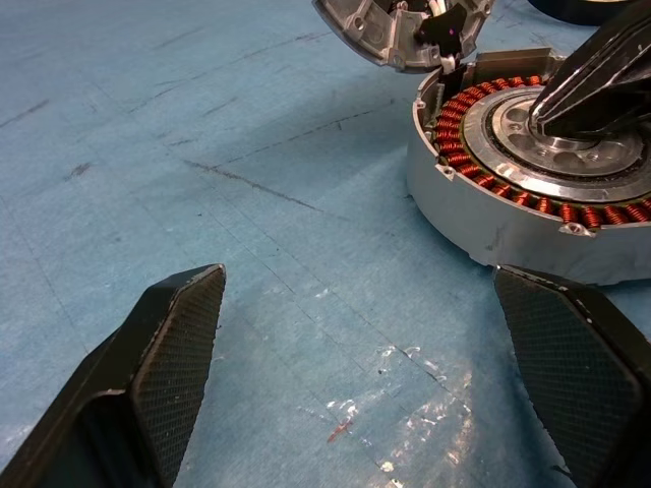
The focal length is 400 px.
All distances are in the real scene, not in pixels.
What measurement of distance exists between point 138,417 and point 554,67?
0.18m

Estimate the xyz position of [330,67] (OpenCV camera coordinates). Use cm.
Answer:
(0.3, -9.4, 21.0)

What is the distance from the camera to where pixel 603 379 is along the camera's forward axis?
0.207 feet

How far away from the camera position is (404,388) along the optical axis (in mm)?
100

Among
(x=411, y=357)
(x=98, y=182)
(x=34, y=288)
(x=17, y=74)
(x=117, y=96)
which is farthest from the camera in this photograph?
(x=17, y=74)

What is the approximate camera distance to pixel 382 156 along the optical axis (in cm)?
16.1

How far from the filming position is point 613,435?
0.06 metres

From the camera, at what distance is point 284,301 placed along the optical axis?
0.12m

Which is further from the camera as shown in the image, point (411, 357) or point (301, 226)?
point (301, 226)

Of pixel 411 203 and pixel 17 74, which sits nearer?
pixel 411 203

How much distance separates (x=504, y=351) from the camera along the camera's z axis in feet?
0.34

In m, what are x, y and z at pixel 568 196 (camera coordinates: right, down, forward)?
(0.067, -0.013, 0.109)

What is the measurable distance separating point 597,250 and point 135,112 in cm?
19.5

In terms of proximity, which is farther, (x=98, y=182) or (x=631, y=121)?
(x=98, y=182)

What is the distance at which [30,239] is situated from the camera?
0.461 feet

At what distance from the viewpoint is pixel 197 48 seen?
0.766 ft

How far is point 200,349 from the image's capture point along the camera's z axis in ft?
0.29

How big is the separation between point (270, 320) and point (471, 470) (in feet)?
0.20

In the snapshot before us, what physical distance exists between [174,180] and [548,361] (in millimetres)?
138

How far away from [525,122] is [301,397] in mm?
109

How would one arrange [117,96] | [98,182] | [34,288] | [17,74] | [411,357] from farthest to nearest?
[17,74] → [117,96] → [98,182] → [34,288] → [411,357]

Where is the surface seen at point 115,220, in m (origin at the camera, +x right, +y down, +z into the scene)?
(-0.076, -0.009, 0.144)

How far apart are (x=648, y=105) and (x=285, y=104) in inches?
5.40
